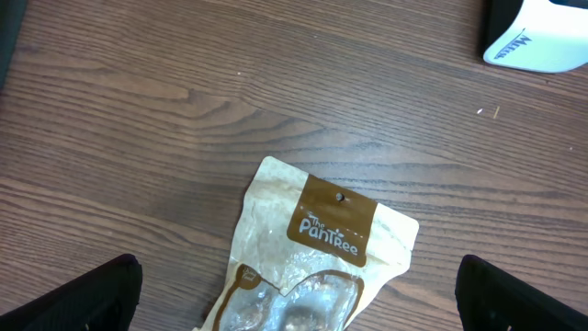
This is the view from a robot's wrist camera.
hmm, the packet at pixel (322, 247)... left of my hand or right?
I'd say right.
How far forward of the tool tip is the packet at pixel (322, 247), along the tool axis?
Roughly 136 millimeters.
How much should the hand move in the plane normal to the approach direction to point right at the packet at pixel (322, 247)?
Shift 24 millimeters right and 109 millimeters down.
